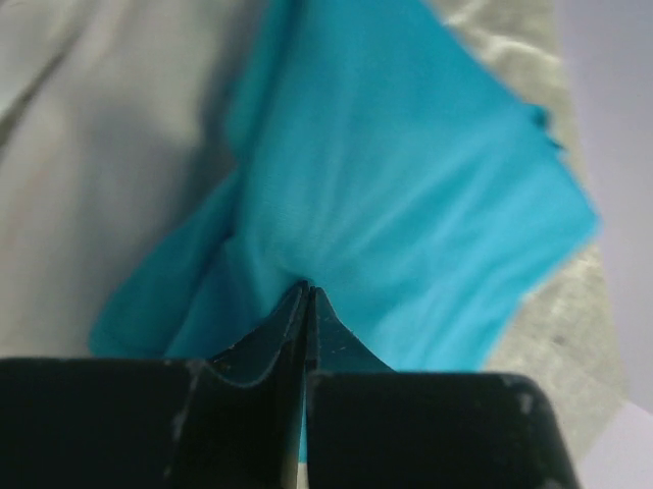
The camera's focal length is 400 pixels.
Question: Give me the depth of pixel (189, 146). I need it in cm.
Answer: 13.8 cm

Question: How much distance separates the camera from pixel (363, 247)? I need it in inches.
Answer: 7.0 in

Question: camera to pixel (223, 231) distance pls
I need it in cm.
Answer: 14.7 cm

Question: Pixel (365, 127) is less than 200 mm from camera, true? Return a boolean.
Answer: true

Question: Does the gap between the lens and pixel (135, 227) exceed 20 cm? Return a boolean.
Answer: false

